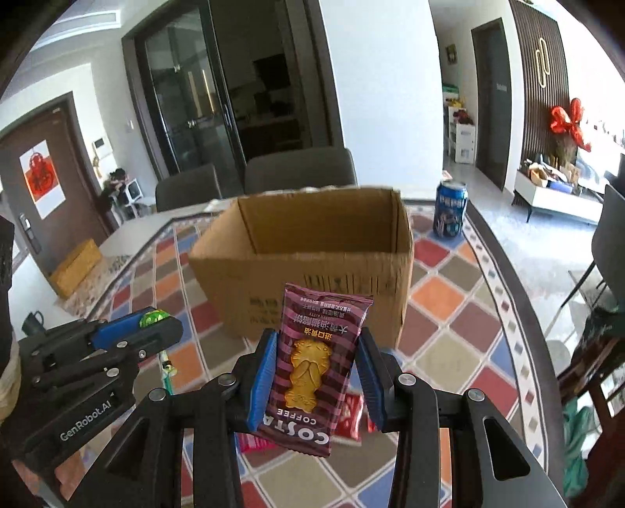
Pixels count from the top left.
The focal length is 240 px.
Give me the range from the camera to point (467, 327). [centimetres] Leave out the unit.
27.3
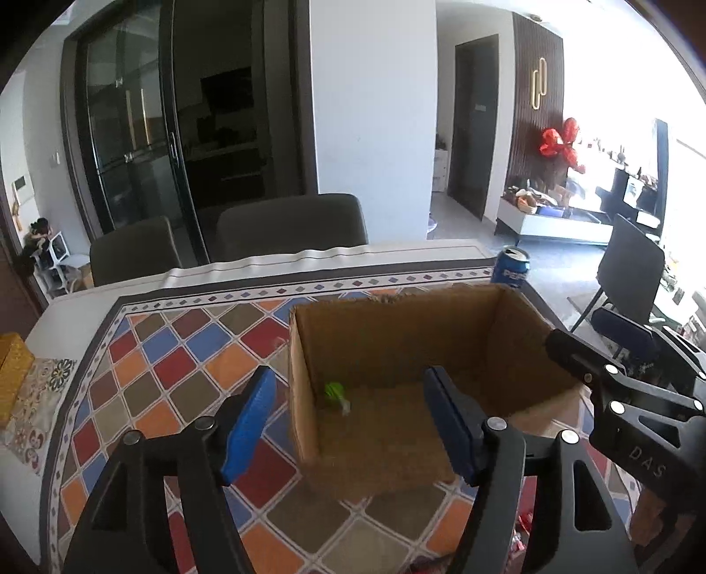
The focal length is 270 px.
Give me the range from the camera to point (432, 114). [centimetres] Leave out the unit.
104.1
